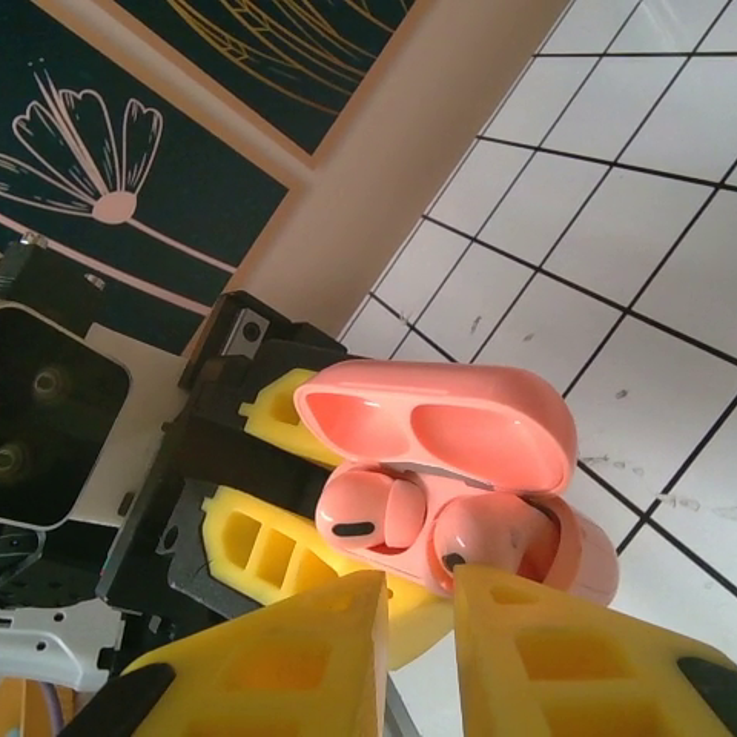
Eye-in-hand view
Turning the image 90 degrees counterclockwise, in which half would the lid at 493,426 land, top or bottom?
top

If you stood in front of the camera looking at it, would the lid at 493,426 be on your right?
no

